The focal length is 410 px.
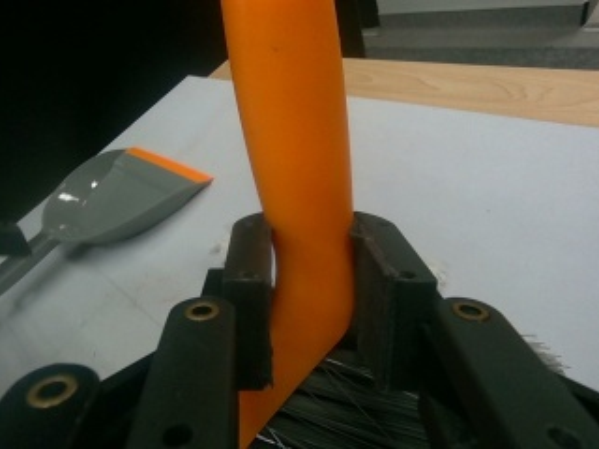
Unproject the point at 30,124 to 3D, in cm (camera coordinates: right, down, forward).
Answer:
(-52.1, -19.4, 75.2)

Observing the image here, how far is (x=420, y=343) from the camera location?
7.8 centimetres

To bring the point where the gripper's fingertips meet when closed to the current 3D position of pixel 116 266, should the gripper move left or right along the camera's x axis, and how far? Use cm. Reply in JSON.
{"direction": "left", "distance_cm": 18.0}

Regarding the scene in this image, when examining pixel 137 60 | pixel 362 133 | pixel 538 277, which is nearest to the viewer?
pixel 538 277

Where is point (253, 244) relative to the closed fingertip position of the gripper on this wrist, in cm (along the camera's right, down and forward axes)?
(-1.2, -0.4, -2.3)

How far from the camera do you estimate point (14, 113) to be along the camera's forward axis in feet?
2.38

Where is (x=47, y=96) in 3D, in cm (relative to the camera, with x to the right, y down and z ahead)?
(-49.4, -25.2, 76.2)

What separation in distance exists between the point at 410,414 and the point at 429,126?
0.24 m

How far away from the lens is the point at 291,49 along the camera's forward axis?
8.2 cm

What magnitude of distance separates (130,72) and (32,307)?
658 mm

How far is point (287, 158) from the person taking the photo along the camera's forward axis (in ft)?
0.29

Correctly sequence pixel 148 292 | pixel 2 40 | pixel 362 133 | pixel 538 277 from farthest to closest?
pixel 2 40, pixel 362 133, pixel 148 292, pixel 538 277

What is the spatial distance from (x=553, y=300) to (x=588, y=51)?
127.4 cm

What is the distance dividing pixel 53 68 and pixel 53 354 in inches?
25.66

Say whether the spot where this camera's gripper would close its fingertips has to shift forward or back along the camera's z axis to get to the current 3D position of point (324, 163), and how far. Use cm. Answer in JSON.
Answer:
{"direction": "back", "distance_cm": 2.2}

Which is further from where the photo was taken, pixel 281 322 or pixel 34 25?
pixel 34 25

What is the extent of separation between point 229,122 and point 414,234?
0.29 m

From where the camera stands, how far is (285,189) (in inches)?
3.60

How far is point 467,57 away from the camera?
1.35 metres

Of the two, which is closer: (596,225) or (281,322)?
(281,322)

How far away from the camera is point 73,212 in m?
0.46

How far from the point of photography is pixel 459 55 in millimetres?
1373

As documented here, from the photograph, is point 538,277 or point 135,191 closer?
point 538,277

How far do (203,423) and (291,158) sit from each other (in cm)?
5.7

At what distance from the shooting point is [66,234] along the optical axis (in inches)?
16.61

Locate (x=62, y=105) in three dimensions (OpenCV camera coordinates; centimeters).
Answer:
(-47.8, -24.0, 78.7)

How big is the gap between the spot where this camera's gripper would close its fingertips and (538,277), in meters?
0.19
